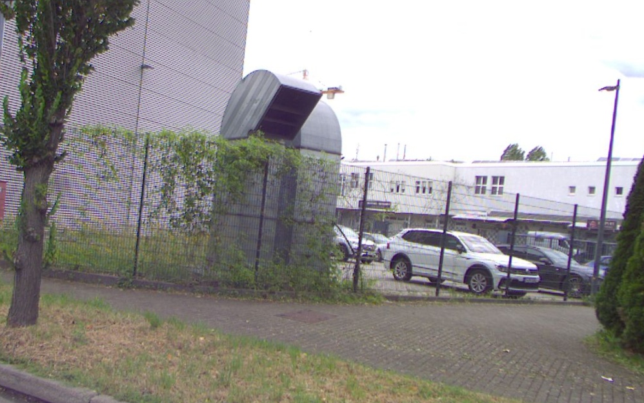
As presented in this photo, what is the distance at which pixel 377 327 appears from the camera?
411 inches

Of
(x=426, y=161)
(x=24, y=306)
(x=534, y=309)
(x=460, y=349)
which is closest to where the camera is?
(x=24, y=306)

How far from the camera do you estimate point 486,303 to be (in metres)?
15.8

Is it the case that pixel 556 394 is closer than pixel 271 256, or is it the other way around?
pixel 556 394

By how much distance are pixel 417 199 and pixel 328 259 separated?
233 ft

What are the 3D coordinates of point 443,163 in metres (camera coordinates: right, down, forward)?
(14.31, -4.38, 80.50)

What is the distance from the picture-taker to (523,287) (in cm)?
1789

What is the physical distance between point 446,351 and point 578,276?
1360 cm

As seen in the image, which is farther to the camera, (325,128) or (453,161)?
(453,161)

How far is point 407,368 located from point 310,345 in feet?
4.16

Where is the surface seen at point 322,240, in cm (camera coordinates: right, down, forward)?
(-2, 76, 1291)

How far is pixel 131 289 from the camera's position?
1090 cm

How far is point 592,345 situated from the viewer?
1151 centimetres

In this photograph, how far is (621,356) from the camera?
10446mm

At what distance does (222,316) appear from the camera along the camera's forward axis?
30.9ft

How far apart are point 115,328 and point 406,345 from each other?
4.17 m

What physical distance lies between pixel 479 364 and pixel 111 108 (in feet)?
56.1

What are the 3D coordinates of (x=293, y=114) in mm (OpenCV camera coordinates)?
(-597, -1682, 12992)

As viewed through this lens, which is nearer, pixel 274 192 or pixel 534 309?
pixel 274 192

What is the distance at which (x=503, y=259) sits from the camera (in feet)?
58.1

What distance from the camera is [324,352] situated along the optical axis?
760cm

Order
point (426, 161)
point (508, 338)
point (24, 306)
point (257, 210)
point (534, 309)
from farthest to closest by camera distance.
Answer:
point (426, 161), point (534, 309), point (257, 210), point (508, 338), point (24, 306)

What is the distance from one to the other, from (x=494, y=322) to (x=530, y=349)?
2514 millimetres
